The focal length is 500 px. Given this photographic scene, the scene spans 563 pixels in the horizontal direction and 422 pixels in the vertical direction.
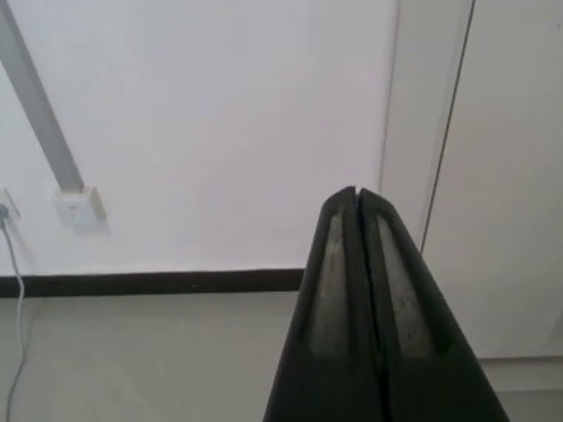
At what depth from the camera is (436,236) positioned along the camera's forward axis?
0.526 m

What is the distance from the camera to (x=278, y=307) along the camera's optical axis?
0.935m

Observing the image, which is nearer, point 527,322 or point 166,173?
point 527,322

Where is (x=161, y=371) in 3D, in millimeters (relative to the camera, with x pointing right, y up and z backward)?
(-202, -271, -851)

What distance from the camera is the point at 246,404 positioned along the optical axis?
80.1 cm

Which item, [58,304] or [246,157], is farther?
[58,304]

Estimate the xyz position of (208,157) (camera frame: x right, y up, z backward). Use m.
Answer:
(-0.108, 0.081, -0.760)

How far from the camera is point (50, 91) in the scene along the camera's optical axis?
0.693 m

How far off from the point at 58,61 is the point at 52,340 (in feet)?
1.636

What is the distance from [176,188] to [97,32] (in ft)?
0.832

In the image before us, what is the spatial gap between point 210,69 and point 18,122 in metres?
0.285

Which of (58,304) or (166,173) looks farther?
(58,304)

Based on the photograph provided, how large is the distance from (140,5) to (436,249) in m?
0.453

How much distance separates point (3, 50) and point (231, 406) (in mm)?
595

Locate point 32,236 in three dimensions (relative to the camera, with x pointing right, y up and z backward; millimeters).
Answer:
(-420, -43, -870)

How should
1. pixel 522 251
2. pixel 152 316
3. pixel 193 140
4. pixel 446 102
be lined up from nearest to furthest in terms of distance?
pixel 446 102
pixel 522 251
pixel 193 140
pixel 152 316

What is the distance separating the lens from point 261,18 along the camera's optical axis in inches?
24.66

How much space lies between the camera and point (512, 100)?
0.418 metres

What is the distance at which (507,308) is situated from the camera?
624mm

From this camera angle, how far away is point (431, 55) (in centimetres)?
44.7

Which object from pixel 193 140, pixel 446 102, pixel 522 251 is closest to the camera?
pixel 446 102

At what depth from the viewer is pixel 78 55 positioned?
2.162 ft

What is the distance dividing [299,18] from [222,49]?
10.6 centimetres
